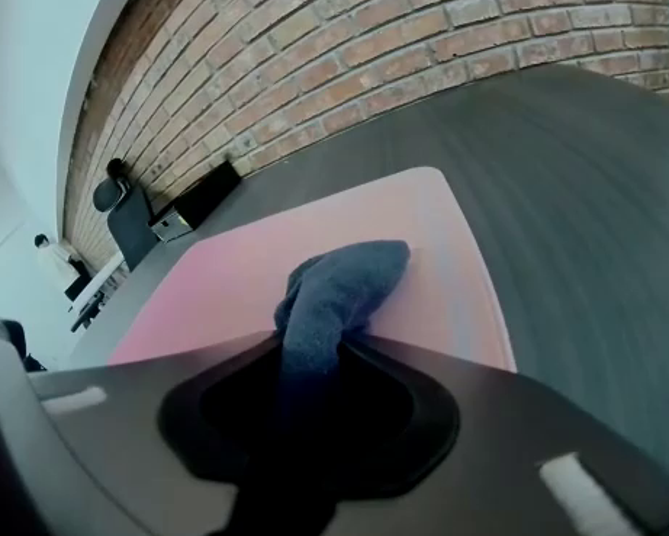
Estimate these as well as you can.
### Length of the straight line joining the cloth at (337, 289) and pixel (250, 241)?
211 mm

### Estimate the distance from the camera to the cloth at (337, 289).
107 mm

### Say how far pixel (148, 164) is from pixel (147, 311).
756 mm

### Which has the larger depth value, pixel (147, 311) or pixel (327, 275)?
pixel (147, 311)

